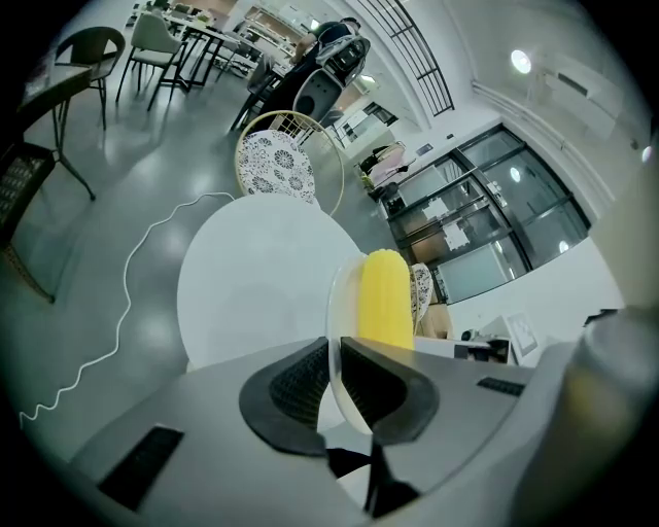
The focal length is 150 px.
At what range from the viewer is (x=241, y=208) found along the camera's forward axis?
248mm

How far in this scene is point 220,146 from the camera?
100.5 centimetres

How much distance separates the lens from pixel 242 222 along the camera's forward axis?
0.790 feet

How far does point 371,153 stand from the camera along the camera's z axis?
401.3cm

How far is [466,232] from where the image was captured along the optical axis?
2.784 m

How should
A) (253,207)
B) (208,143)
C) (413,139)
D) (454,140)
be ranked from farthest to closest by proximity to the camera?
(413,139), (454,140), (208,143), (253,207)

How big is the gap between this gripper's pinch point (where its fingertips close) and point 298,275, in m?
0.201

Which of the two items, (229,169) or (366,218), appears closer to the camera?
(229,169)

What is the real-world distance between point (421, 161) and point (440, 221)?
1.778 metres

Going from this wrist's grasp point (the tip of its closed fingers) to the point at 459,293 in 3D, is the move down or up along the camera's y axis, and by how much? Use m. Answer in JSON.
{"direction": "down", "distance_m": 0.635}

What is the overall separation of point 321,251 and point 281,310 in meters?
0.180

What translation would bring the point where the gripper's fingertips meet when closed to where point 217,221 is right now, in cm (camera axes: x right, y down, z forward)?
(-18.6, -11.6, 9.6)

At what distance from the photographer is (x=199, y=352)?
0.418ft

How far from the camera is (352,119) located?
4.120 m

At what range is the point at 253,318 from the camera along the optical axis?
7.79 inches

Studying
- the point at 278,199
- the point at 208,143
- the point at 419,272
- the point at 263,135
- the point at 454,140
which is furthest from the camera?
the point at 454,140

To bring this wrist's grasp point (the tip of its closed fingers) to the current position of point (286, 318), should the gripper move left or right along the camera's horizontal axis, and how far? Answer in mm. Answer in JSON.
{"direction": "left", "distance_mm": 81}

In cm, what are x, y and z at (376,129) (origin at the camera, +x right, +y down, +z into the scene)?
(131.0, -391.9, 366.6)

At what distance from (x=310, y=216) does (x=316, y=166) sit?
2.605m

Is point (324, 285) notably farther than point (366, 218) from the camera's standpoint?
No

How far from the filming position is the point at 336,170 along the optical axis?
9.970 feet

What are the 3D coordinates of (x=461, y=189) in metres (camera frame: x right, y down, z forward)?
(3.151, -1.747, 2.919)

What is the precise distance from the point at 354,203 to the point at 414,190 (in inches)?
82.73

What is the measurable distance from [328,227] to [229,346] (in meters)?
0.360

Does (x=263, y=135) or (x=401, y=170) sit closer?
(x=263, y=135)

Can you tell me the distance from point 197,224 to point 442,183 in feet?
15.720

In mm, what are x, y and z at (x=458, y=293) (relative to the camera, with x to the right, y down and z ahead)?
(2709, 690, 2747)
